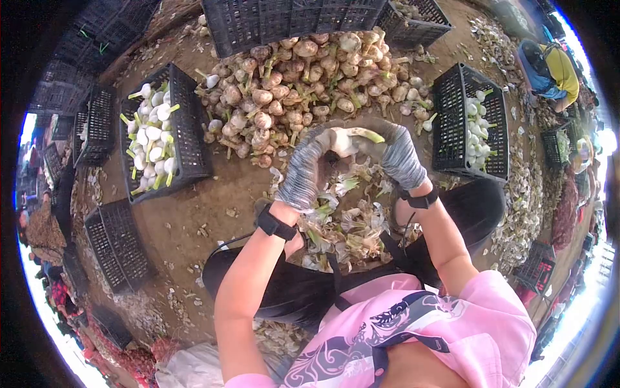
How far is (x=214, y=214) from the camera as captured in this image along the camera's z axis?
28.71 inches

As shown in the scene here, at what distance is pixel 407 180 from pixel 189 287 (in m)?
1.058

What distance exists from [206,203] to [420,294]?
0.788m

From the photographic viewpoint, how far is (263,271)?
279mm

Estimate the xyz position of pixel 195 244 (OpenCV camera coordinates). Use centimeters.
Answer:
(-54.2, 20.3, 73.6)

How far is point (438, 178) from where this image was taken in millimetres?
732

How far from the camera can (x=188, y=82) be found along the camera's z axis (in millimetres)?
585

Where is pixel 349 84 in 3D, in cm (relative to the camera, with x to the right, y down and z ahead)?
(10.6, -38.4, 58.5)

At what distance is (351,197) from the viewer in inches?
29.39

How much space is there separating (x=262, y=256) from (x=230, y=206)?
0.532m

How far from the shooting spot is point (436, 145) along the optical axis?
28.07 inches

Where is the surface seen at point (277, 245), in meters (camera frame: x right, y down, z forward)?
(-0.061, 0.071, 0.289)

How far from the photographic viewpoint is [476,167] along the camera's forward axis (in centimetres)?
67.6

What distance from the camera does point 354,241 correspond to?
69.1cm

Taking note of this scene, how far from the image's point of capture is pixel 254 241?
0.268 meters
